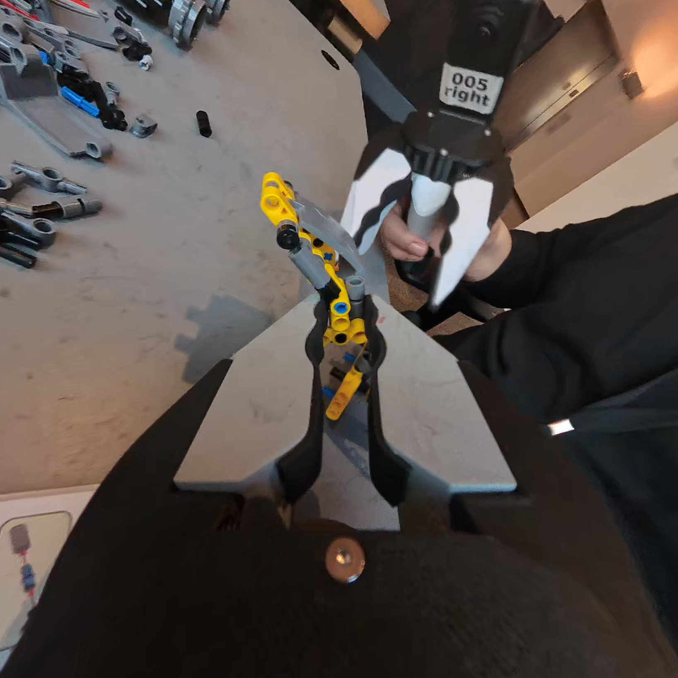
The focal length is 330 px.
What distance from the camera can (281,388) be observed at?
86mm

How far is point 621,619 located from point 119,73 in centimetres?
31.0

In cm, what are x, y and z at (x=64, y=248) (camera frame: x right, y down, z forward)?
(-11.3, -3.8, 13.9)

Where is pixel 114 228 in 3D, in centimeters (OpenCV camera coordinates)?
(-10.5, -5.2, 15.7)

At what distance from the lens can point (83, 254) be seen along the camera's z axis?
0.14m

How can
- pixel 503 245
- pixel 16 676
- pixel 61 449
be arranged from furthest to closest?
1. pixel 503 245
2. pixel 61 449
3. pixel 16 676

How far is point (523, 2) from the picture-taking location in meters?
0.16

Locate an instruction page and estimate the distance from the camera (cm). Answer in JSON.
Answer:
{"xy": [15, 575], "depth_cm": 9.5}

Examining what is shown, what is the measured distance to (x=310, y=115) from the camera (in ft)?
1.18

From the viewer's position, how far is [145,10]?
228 mm

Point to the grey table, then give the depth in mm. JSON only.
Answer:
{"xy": [144, 339], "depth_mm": 144}

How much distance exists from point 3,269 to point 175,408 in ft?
0.33

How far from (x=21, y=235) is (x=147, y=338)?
0.186 feet

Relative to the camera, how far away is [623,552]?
54mm

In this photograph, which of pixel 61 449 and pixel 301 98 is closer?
pixel 61 449

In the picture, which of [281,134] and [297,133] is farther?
[297,133]

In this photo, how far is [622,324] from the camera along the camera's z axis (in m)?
0.27

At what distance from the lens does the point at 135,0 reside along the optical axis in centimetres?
22.4

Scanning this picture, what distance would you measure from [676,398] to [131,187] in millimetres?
373
